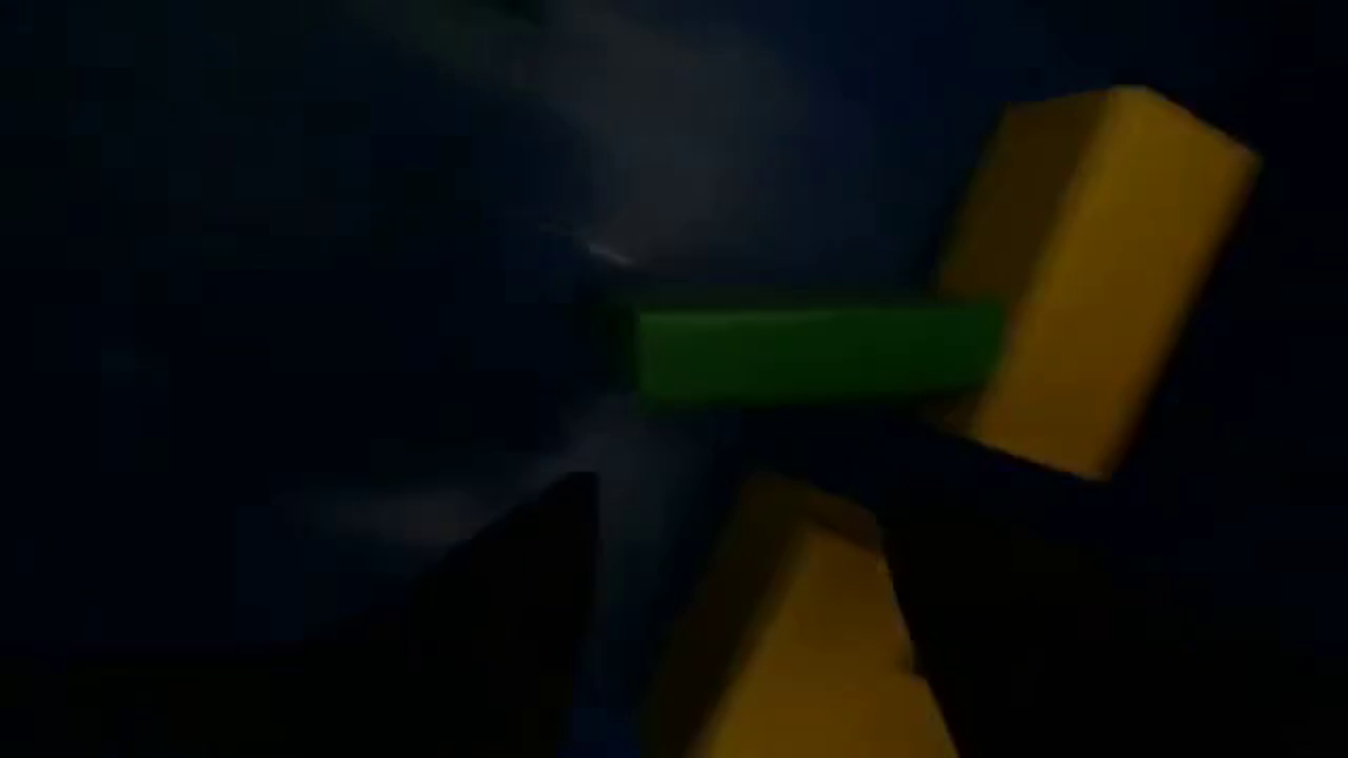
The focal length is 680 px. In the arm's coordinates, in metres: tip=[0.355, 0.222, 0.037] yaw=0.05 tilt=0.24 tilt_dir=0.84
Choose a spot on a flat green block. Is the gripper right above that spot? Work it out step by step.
Flat green block: at (818, 350)
Going straight down, the gripper lands at: (719, 474)
Gap right in the image ~ 0.008 m
Gap up in the image ~ 0.027 m
Image right, in the arm's axes = (cos(yaw), sin(yaw)) = (cos(0.05), sin(0.05)) = (0.999, 0.050)
Image up, in the arm's axes = (-sin(yaw), cos(yaw)) = (-0.050, 0.999)
Move = gap right * image right + gap up * image up = 0.008 * (0.999, 0.050) + 0.027 * (-0.050, 0.999) = (0.007, 0.027) m
New position = tip + move = (0.355, 0.222) + (0.007, 0.027) = (0.362, 0.249) m
Distance to move = sqrt(0.007**2 + 0.027**2) = 0.028 m
Lined up (within 0.02 m)? 0.028 >= 0.02, so no
